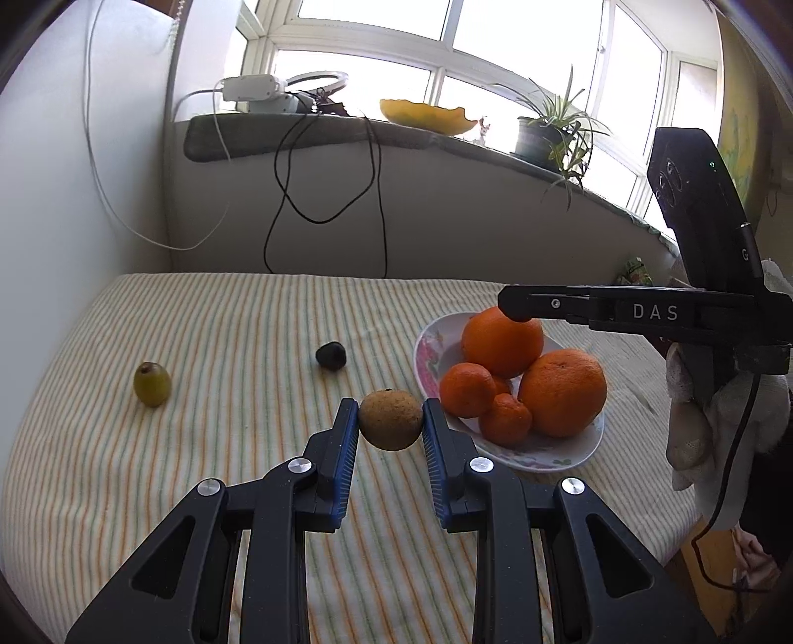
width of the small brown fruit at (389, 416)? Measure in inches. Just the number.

0.9

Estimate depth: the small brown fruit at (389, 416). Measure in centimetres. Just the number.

10.3

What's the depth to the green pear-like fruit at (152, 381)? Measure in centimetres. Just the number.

16.8

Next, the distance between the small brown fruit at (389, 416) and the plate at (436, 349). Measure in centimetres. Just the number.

15.8

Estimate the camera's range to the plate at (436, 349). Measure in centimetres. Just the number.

25.5

